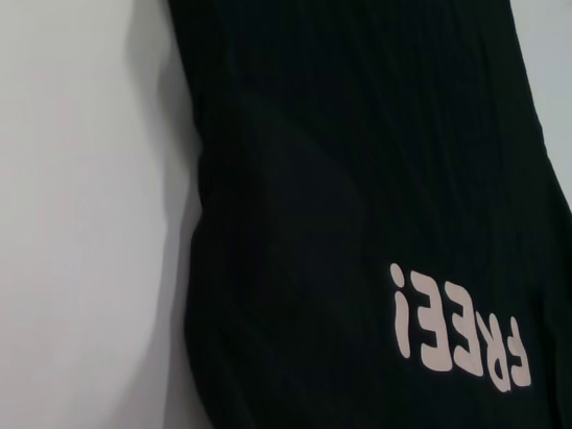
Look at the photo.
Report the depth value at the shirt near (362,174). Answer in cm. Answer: Around 34.6 cm.
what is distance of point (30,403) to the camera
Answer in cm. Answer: Around 16.6 cm.
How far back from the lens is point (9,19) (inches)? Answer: Around 7.9 in.
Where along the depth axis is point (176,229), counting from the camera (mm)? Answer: Around 228 mm.
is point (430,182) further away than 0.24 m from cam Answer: Yes.
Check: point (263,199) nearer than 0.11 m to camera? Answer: No.
